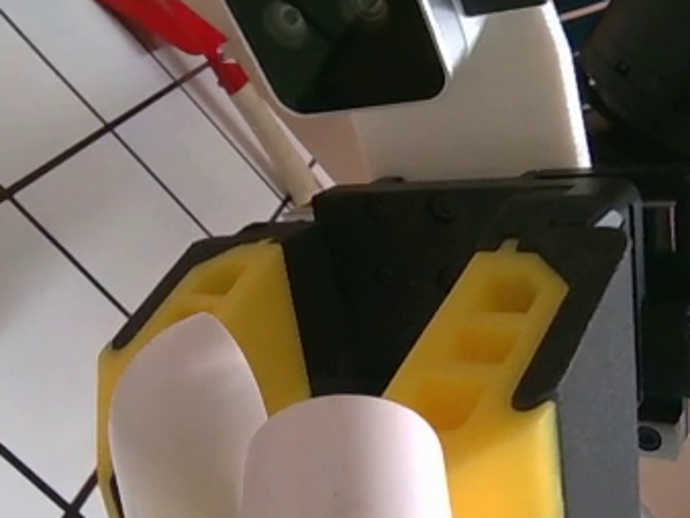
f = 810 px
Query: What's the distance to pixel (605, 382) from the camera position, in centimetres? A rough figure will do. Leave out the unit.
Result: 12
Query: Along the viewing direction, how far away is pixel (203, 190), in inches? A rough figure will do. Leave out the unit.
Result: 18
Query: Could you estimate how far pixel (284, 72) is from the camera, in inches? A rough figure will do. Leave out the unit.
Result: 7
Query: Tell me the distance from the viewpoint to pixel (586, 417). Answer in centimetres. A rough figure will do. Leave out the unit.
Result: 11
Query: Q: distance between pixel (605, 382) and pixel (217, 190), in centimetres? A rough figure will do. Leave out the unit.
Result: 38
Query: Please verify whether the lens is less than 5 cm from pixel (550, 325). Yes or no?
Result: no
